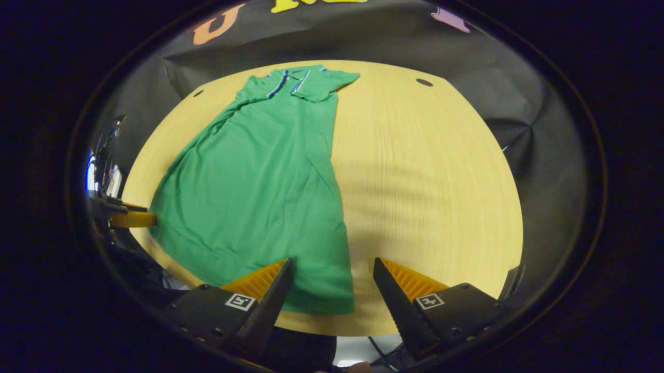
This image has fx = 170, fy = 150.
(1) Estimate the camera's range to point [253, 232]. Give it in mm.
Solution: 185
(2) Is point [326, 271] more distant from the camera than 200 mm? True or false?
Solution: False.
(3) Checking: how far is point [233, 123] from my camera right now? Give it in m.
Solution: 0.249
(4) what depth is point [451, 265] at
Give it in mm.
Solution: 162
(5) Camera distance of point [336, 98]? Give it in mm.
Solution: 267
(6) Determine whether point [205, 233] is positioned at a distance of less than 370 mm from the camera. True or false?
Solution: True.
